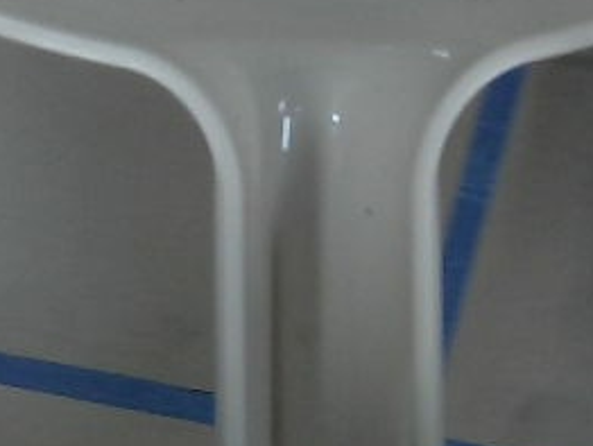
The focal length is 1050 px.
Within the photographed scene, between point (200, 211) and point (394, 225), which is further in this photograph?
point (200, 211)

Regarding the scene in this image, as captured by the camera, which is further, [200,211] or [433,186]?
[200,211]

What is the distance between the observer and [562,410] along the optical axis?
1.031 feet

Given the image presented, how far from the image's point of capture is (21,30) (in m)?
0.143

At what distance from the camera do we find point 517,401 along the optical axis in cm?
31.3

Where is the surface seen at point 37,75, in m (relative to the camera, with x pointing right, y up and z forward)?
(-0.071, 0.040, 0.284)

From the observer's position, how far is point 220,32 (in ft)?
0.567

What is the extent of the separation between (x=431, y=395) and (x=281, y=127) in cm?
3.9

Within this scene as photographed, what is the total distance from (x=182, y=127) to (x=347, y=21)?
119mm

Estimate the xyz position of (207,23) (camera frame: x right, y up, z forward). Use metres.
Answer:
(-0.015, 0.033, 0.175)

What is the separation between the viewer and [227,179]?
0.134 metres

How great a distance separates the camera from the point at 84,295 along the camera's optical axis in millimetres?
298

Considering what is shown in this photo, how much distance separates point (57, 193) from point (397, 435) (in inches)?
7.05

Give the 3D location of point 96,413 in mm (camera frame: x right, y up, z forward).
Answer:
(-58, -55, 306)

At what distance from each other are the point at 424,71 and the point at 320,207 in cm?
2.2

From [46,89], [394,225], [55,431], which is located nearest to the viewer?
[394,225]

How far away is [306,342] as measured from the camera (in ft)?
0.445

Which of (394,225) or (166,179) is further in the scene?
(166,179)

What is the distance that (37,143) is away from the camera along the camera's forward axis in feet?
0.944

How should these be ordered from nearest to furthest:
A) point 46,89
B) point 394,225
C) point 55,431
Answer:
point 394,225 → point 46,89 → point 55,431

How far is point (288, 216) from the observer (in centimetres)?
13.7

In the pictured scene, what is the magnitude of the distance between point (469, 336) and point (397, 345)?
17.7 centimetres
